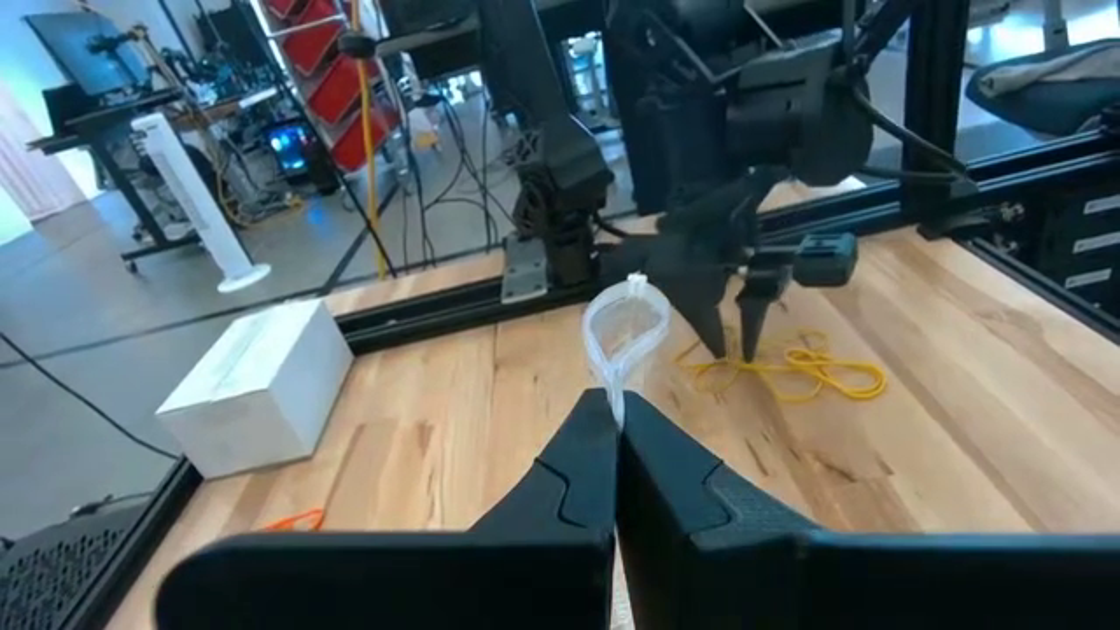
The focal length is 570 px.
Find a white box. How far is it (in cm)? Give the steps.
Pixel: (242, 413)
Opposite edges: (199, 471), (331, 319)
Apparent size = √((331 - 199)² + (471 - 319)²) = 201 px
Actual size ≈ 17.7 cm
Depth = focal length · actual size / apparent size = 570 · 17.7 / 201 = 50.2 cm
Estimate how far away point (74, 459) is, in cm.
200.4
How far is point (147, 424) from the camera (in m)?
2.067
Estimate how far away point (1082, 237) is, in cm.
56.5
